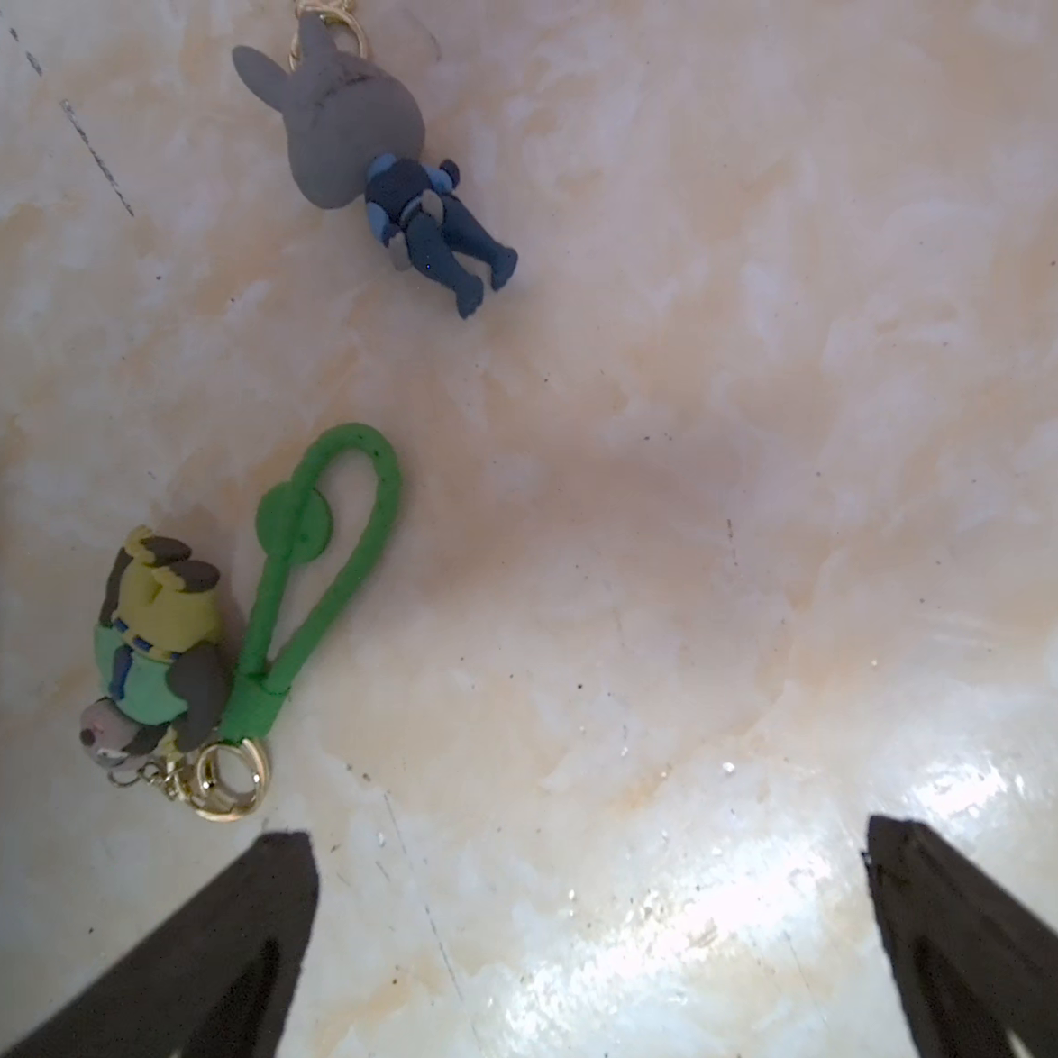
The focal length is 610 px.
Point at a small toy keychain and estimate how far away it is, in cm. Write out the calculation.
Pixel: (350, 110)
Endpoints: (314, 203), (425, 132)
Span in the image = √((425 - 314)² + (203 - 132)²) = 132 px
Physical span ≈ 3.3 cm
Depth = focal length · physical span / span in the image = 610 · 3.3 / 132 = 15.2 cm
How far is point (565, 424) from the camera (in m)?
0.162
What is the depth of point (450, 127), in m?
0.165
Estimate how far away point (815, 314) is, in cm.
15.0
